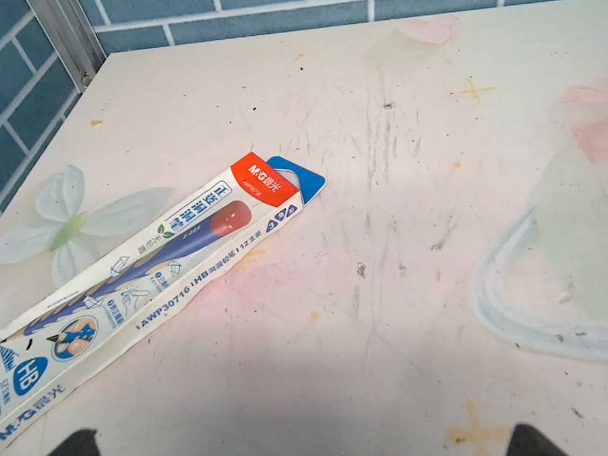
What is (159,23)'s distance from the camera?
427mm

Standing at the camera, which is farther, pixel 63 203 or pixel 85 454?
pixel 63 203

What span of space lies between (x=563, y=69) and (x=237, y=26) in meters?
0.306

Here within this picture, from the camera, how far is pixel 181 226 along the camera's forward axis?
9.87 inches

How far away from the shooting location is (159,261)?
236 millimetres

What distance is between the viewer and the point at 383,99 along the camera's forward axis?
30.6cm

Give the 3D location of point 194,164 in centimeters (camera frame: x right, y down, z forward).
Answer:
(-8.0, -4.4, 29.8)

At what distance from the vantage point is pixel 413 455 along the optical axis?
16.8 centimetres

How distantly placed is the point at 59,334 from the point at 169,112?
0.194m

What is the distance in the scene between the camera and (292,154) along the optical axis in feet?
0.933

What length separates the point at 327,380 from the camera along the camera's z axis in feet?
0.622

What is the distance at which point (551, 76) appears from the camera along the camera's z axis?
0.957 feet

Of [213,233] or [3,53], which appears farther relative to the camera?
[3,53]

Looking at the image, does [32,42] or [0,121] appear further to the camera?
[32,42]

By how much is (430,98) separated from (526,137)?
0.236ft

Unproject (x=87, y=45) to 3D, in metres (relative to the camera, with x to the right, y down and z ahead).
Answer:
(-0.236, -0.186, 0.433)

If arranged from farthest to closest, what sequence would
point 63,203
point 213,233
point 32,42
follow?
point 32,42 > point 63,203 > point 213,233

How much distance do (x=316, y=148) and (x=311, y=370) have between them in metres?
0.144

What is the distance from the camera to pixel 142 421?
0.193 m

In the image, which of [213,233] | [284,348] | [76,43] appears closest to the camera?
[284,348]

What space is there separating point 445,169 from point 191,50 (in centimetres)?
29.5

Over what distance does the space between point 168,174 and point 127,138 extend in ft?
0.228

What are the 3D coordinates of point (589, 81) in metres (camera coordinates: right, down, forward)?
(0.201, -0.097, 0.282)
